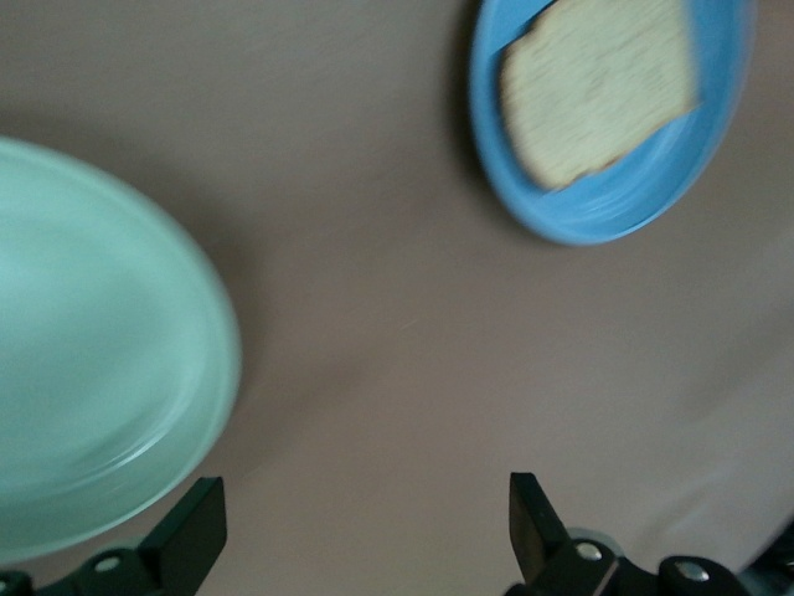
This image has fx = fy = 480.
<question>Sharing only one half of the picture, right or left, which half would mostly leave out the blue plate at x=594, y=219?</question>
<answer>Left.</answer>
<question>Would turning the camera left reduce the error in centring the mint-green plate at x=98, y=371?</question>
<answer>Yes.</answer>
